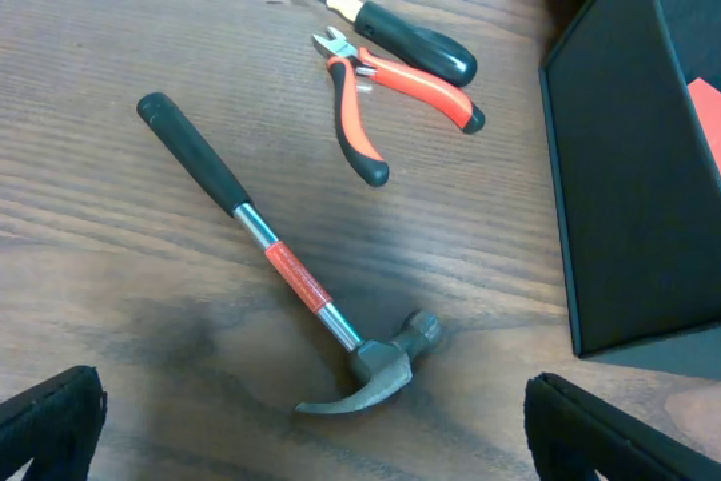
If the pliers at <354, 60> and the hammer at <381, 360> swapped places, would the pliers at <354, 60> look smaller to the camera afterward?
no
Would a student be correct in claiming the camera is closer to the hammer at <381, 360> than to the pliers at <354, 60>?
yes
